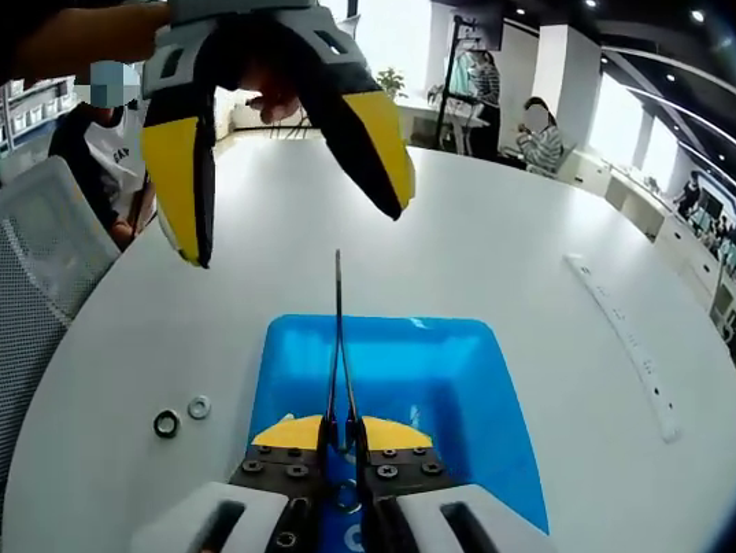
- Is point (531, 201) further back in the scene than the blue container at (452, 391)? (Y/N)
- Y
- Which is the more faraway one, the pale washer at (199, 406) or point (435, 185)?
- point (435, 185)
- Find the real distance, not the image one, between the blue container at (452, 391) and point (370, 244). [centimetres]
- 17.8 centimetres
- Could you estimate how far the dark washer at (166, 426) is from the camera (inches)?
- 5.0 inches
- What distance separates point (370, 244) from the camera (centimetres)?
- 30.1 centimetres
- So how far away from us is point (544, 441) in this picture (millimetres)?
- 147 millimetres
